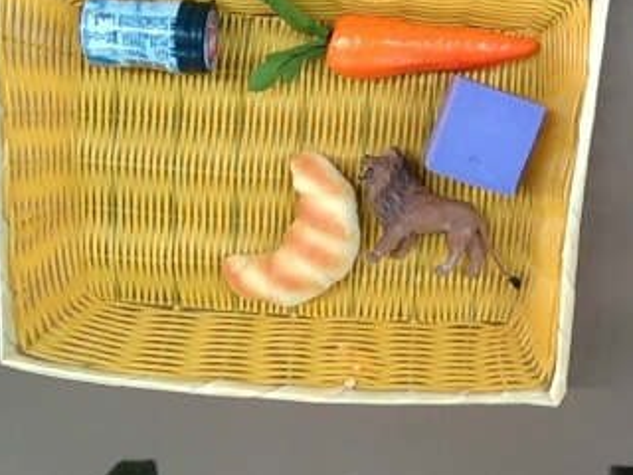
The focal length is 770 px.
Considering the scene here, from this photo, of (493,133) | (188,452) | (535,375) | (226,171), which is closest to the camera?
(493,133)

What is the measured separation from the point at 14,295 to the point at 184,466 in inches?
7.41

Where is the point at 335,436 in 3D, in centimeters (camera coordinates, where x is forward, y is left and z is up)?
(60.9, -1.6, -15.5)

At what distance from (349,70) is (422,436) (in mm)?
287

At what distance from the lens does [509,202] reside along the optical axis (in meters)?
0.54

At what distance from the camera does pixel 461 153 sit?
48.1 cm

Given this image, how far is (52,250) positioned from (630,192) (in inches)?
16.45

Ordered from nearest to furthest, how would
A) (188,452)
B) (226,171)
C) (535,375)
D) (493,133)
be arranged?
1. (493,133)
2. (535,375)
3. (226,171)
4. (188,452)

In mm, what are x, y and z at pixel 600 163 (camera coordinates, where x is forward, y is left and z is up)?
(528, -205, 53)

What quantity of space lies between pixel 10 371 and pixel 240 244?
20.8cm

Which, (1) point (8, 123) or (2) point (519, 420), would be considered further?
(2) point (519, 420)

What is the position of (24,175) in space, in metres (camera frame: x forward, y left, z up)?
(0.549, 0.193, 0.043)

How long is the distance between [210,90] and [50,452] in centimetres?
31.6

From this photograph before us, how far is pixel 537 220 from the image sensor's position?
522 millimetres

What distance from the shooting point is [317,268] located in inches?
21.16

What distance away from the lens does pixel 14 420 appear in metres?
0.65

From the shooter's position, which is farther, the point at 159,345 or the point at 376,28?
the point at 159,345

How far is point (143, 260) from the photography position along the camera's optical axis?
59.7 centimetres

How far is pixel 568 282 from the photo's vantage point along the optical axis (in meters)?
0.49

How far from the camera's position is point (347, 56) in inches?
19.84

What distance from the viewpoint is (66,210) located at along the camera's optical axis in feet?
1.93

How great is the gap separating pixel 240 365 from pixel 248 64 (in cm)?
21.1
